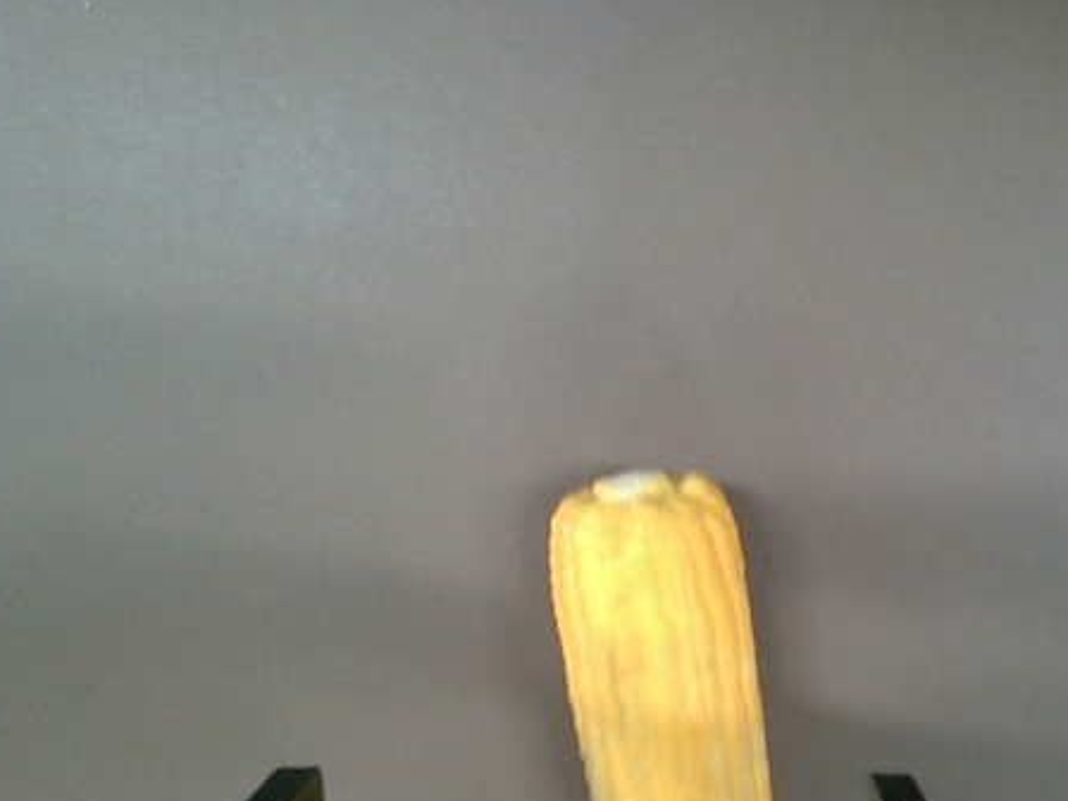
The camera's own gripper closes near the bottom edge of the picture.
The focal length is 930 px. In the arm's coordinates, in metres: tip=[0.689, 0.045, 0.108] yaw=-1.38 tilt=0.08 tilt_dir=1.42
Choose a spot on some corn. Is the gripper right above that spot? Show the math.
Corn: pixel (649, 592)
Spot straight below the gripper: (638, 674)
Error right in the image ~ 0.003 m
Error up in the image ~ 0.021 m
Image right, in the arm's axes = (cos(yaw), sin(yaw)) = (cos(-1.38), sin(-1.38)) = (0.190, -0.982)
Image up, in the arm's axes = (-sin(yaw), cos(yaw)) = (0.982, 0.190)
Move = error right * image right + error up * image up = 0.003 * (0.190, -0.982) + 0.021 * (0.982, 0.190) = (0.021, 0.001) m
Target = tip + move = (0.689, 0.045) + (0.021, 0.001) = (0.710, 0.046) m
Length of the move = sqrt(0.021**2 + 0.001**2) = 0.021 m
Lined up (within 0.02 m)? 0.021 >= 0.02, so no
